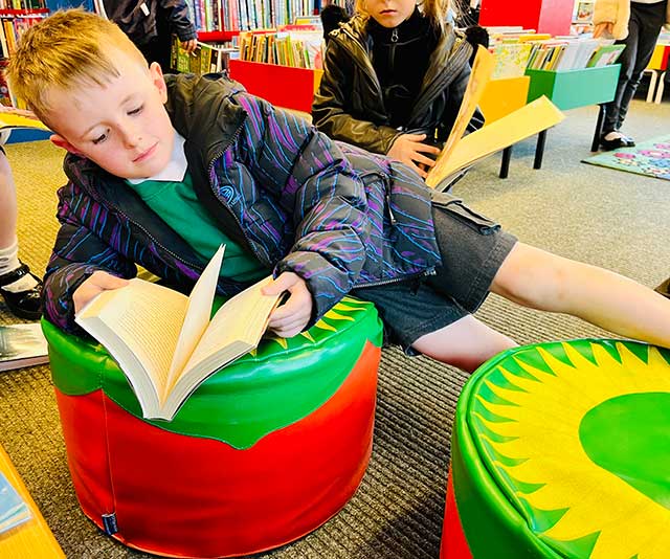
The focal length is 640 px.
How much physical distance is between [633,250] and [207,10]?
2534 millimetres

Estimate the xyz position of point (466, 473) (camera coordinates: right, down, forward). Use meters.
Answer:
(0.13, 0.19, 0.61)

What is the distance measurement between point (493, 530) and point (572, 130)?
11.1 ft

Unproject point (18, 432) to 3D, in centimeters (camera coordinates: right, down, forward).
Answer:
(-54, 26, 109)

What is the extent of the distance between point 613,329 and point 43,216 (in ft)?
5.82

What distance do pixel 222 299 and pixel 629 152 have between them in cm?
273

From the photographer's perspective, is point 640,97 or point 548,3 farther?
point 640,97

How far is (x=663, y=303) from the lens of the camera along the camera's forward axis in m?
0.88

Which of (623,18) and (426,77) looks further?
(623,18)

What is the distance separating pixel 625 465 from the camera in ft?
1.96

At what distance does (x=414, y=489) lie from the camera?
98 cm

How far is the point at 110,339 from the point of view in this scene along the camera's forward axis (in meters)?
0.67

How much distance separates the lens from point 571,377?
736 millimetres

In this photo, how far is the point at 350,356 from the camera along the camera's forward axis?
0.82 m

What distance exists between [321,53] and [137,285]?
1.71m

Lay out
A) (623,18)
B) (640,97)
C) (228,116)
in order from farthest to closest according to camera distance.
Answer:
(640,97) > (623,18) > (228,116)

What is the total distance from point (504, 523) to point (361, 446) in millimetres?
386

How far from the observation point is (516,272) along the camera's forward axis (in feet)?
3.13

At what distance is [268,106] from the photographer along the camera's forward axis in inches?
35.6

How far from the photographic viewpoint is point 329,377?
2.61ft

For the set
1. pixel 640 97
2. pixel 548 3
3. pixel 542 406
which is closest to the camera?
pixel 542 406

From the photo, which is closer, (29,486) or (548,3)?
(29,486)

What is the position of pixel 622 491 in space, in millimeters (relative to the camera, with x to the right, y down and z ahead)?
(256, 189, 568)
